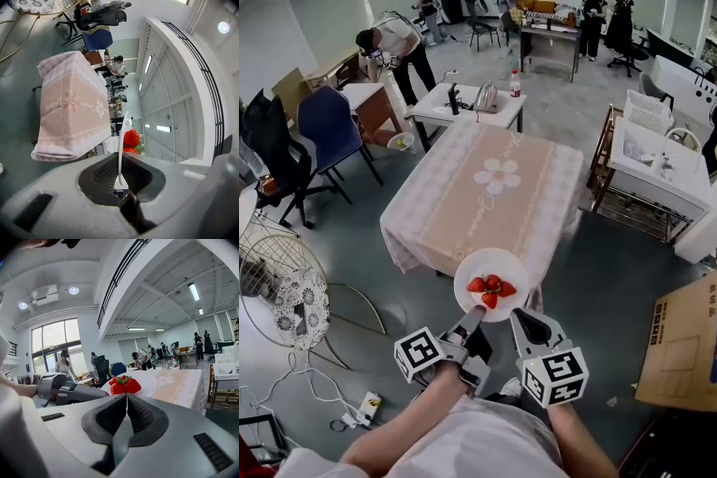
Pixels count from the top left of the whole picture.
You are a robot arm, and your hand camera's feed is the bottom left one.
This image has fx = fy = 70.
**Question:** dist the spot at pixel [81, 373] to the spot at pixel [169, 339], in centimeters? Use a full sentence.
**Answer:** A string stretched from the spot at pixel [81, 373] to the spot at pixel [169, 339] would measure 644.8 cm.

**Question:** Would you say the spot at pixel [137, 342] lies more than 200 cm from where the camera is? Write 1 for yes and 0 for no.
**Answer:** 1

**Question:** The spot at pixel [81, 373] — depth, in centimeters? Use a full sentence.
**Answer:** In camera coordinates, the spot at pixel [81, 373] has a depth of 427.3 cm.

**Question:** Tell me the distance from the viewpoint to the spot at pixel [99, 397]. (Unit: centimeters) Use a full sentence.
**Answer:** In camera coordinates, the spot at pixel [99, 397] has a depth of 12.0 cm.

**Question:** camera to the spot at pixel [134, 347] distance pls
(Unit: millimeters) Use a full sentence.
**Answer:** The distance from the camera to the spot at pixel [134, 347] is 5051 mm.

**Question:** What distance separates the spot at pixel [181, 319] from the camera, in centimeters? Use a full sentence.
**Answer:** From the lens, the spot at pixel [181, 319] is about 340.3 cm away.

